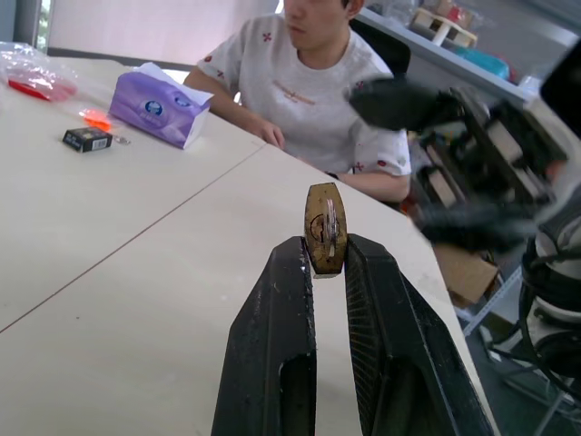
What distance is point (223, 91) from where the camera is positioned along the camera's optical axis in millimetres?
963

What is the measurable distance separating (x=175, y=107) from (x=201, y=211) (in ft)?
0.619

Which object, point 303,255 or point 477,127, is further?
point 477,127

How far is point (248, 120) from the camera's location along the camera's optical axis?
903 millimetres

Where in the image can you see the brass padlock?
(323, 228)

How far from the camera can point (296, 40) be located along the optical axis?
2.759ft

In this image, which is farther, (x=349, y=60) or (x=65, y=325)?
(x=349, y=60)

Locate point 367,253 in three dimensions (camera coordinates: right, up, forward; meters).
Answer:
(0.018, -0.008, 0.084)

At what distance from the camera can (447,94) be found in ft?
0.577

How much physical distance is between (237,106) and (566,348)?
84.2 centimetres

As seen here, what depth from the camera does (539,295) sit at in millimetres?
286

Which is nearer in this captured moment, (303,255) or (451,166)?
(303,255)

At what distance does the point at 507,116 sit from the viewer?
6.67 inches

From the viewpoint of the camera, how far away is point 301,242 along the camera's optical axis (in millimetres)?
96

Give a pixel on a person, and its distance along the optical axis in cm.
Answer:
(304,74), 90.2 cm

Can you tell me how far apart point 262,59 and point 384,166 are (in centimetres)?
41.8

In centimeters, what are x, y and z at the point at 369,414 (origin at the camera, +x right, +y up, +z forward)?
(1.4, -3.6, 6.5)

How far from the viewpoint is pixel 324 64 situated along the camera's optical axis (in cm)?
88.9

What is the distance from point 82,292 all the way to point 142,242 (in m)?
0.081
